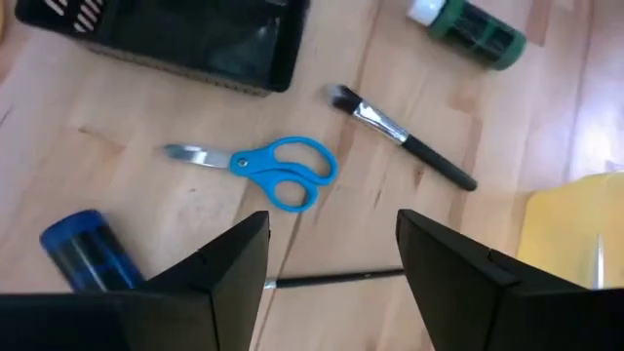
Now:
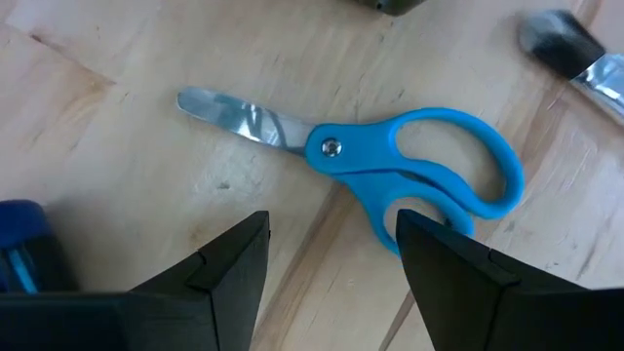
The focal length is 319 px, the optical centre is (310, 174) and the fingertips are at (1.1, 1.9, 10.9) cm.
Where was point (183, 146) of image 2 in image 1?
[167, 174]
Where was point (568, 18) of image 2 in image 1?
[344, 88]
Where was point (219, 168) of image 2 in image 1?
[188, 181]
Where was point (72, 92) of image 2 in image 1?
[105, 154]
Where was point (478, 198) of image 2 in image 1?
[317, 176]
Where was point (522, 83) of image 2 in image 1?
[332, 118]
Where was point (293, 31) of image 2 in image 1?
[217, 110]
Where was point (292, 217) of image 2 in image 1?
[229, 199]
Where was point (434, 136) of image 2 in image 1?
[293, 149]
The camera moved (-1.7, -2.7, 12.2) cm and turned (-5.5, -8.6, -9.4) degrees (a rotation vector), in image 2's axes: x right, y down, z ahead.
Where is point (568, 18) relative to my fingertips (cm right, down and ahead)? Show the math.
Same point in image 1: (344, 88)
Lens distortion: small
Without the rotation = (344, 88) rotated by (5.5, 8.6, 9.4) degrees = (413, 62)
Shift in x = 413 - 568 = -155 px
Pixels from centre = 413 - 310 = 103 px
Depth = (focal length · move right - pixels from centre · move ahead) / shift = (319 · (-1.7) - 103 · 12.2) / (-155) = (-542.3 - 1256.6) / (-155) = -1798.9 / (-155) = 11.6 cm
Right of the camera ≈ 9.5 cm
Down from the camera ≈ -5.8 cm
Offset = (right, down, depth) - fingertips = (9.5, -5.8, 11.6) - (1.1, 1.9, 10.9) = (8.4, -7.7, 0.7) cm
Between the fingers? no
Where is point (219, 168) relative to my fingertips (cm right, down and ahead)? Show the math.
Same point in image 1: (188, 181)
Lens distortion: small
Without the rotation = (188, 181) rotated by (5.5, 8.6, 9.4) degrees = (243, 135)
Shift in y = 135 - 168 = -33 px
Pixels from centre = 135 - 174 = -39 px
Depth = (focal length · move down - pixels from centre · move ahead) / shift = (319 · (-2.7) - (-39) · 12.2) / (-33) = (-861.3 - (-475.8)) / (-33) = -385.5 / (-33) = 11.7 cm
Right of the camera = (x - centre x) · depth / focal length = (219 - 310) · 11.7 / 319 = -3.3 cm
Down from the camera = (y - centre y) · depth / focal length = (168 - 174) · 11.7 / 319 = -0.2 cm
Offset = (right, down, depth) - fingertips = (-3.3, -0.2, 11.7) - (1.1, 1.9, 10.9) = (-4.4, -2.1, 0.8) cm
Between the fingers? maybe
